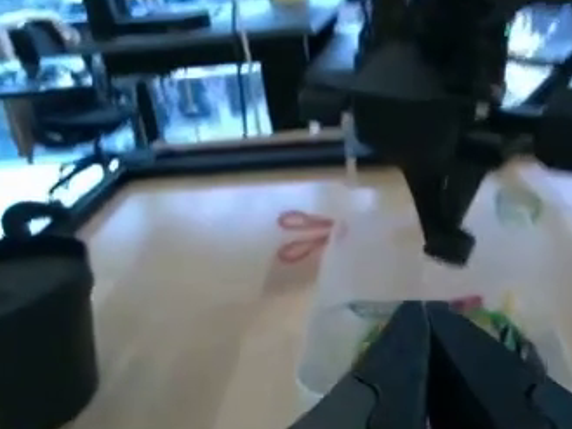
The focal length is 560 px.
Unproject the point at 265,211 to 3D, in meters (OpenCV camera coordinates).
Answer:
(-0.022, -0.004, 0.651)

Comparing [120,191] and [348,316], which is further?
[120,191]

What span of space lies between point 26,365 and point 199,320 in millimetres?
145

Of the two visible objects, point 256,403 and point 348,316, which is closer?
point 256,403

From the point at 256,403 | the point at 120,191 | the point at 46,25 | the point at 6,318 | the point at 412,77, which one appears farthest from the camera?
the point at 46,25

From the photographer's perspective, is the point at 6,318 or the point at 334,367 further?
the point at 334,367

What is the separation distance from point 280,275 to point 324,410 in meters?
0.453

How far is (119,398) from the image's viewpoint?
39.4cm

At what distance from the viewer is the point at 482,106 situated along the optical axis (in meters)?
0.282

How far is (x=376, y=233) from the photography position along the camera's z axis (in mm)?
560

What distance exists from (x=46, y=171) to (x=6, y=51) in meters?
0.654

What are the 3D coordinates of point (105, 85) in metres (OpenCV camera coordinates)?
(-0.357, -0.257, 1.186)

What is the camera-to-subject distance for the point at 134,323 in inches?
18.73

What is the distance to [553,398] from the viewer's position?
63mm

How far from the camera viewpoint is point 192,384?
39.4 centimetres

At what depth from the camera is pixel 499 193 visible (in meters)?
0.602

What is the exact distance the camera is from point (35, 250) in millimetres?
422

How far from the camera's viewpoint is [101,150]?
108.67 inches

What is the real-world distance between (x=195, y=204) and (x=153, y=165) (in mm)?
148

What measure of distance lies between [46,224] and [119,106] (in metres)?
2.018

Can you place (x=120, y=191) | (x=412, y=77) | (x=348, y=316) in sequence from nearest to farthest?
(x=412, y=77) < (x=348, y=316) < (x=120, y=191)

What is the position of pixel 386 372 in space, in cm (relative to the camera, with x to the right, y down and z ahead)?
(1.3, 2.1, 7.3)
